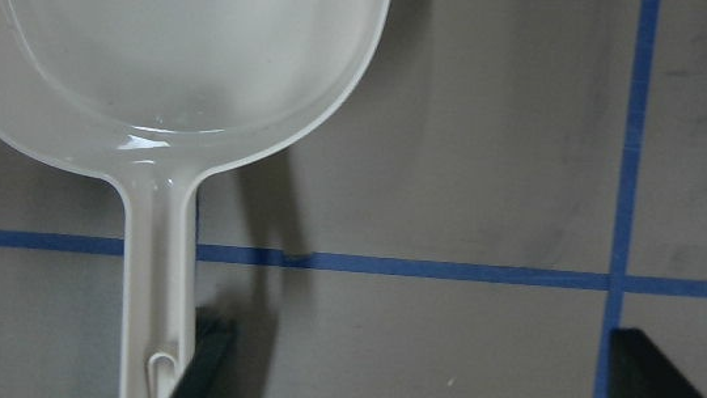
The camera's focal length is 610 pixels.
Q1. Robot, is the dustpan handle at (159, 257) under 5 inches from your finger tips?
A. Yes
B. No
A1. B.

